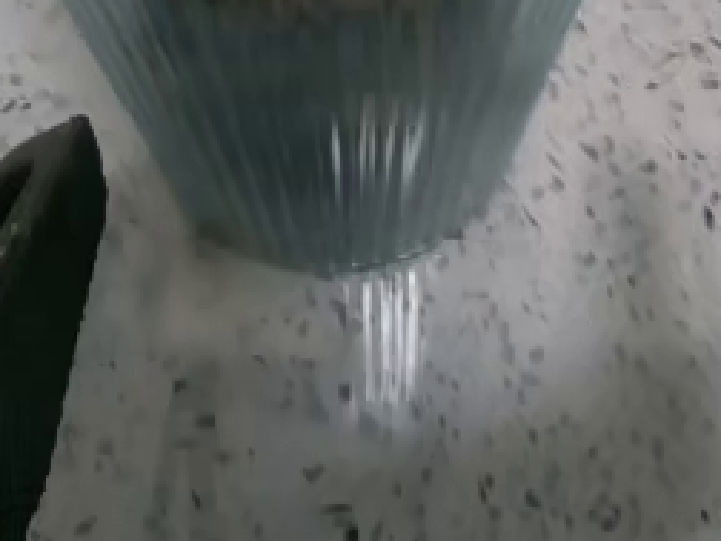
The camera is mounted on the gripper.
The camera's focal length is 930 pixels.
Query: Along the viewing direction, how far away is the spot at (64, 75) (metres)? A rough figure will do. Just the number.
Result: 0.19
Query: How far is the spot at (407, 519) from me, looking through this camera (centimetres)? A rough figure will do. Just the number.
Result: 15
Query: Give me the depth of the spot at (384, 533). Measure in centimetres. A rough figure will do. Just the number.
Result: 15
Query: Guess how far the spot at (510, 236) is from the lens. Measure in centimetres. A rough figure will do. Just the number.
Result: 17
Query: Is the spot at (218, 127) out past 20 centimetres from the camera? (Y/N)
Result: N
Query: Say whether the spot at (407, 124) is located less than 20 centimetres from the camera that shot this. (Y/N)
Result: Y
